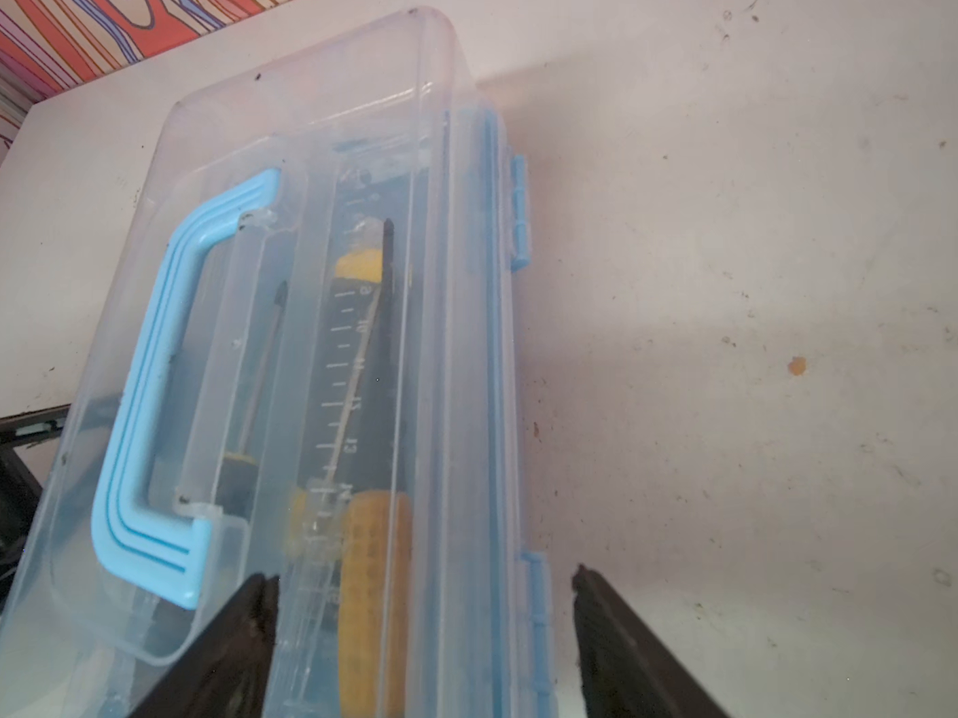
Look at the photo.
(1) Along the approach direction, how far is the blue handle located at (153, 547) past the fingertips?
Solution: 4.1 centimetres
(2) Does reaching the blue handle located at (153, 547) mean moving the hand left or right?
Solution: Left
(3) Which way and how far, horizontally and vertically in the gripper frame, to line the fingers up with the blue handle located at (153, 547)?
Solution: Left: 8.2 centimetres and down: 3.3 centimetres
